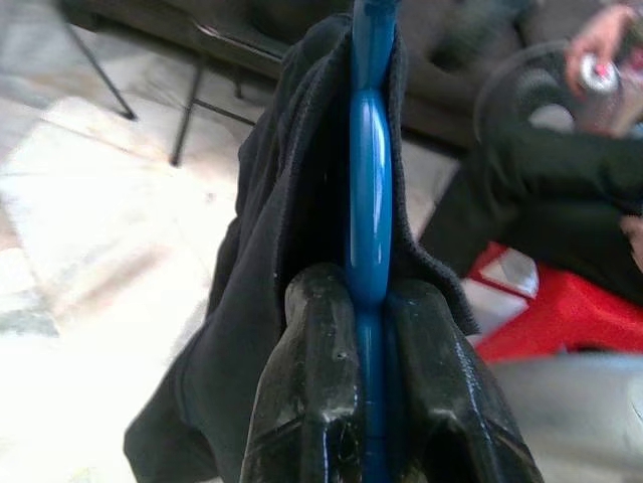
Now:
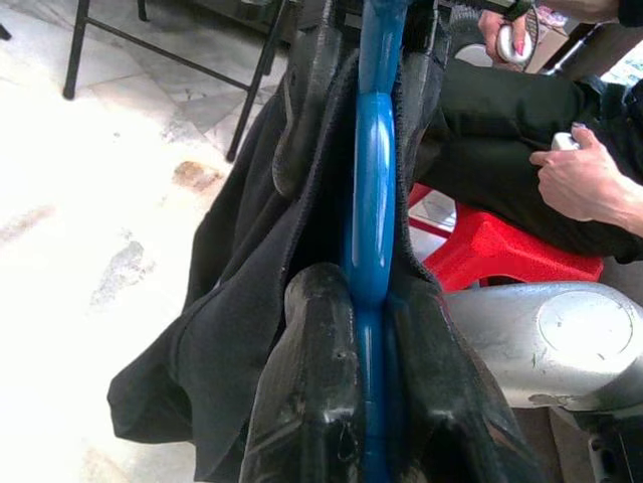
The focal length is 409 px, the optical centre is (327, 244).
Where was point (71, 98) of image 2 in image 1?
[177, 165]
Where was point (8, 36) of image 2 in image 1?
[132, 117]
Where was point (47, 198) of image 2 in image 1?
[151, 251]
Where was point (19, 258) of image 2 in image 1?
[124, 303]
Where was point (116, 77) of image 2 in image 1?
[214, 147]
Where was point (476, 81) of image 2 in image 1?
[554, 144]
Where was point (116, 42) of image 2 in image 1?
[215, 118]
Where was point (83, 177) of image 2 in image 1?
[181, 233]
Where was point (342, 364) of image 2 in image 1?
on the gripper
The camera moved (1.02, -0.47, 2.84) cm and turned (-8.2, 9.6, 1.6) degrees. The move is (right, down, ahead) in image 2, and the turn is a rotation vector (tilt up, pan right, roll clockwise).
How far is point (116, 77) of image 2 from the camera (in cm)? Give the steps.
Match in image 1: (214, 147)
Lens distortion: small
Corrected for the turn = (214, 147) rotated by (8.2, -9.6, -1.6) degrees = (124, 78)
Shift in x = 124 - 116 = 8 px, too small to triangulate
Estimated depth ≈ 104.5 cm
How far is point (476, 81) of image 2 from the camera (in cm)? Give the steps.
Match in image 1: (554, 144)
Lens distortion: small
Corrected for the turn = (554, 144) rotated by (8.2, -9.6, -1.6) degrees = (476, 84)
Shift in y = 84 - 81 = 3 px, too small to triangulate
Estimated depth ≈ 66.3 cm
